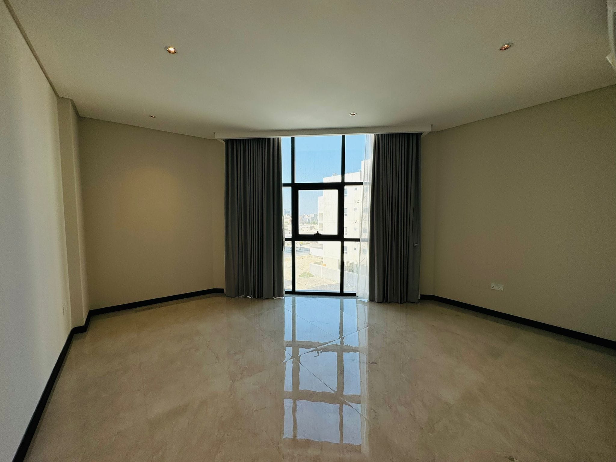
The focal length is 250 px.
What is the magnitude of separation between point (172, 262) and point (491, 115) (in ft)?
16.4

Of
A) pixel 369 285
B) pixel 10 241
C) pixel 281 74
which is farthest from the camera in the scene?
pixel 369 285

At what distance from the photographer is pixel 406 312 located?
361 centimetres

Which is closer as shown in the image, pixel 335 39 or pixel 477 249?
pixel 335 39

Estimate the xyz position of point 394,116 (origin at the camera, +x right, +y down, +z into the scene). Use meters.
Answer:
(1.11, -1.47, 3.23)

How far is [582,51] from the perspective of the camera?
193cm

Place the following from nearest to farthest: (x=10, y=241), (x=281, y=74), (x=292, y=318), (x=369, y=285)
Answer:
1. (x=10, y=241)
2. (x=281, y=74)
3. (x=292, y=318)
4. (x=369, y=285)

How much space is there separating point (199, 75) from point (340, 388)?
2.93 meters

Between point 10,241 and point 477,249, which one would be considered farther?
point 477,249

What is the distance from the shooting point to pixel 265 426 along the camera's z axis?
1677mm

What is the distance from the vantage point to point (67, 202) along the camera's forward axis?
279cm

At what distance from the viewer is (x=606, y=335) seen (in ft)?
8.59

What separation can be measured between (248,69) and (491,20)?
69.6 inches

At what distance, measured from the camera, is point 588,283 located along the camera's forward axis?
2697 mm

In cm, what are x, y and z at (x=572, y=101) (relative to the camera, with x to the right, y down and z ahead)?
(285, -140, 272)

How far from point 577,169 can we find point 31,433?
518 centimetres

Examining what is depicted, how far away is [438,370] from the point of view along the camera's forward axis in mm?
2264

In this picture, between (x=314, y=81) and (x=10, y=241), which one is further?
(x=314, y=81)

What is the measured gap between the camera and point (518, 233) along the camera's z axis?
125 inches

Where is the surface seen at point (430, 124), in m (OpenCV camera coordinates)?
(1.71, -1.49, 3.53)

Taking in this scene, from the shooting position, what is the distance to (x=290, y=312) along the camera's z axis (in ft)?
11.9

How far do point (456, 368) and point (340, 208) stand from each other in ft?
8.66

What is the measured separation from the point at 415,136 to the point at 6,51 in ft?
13.5
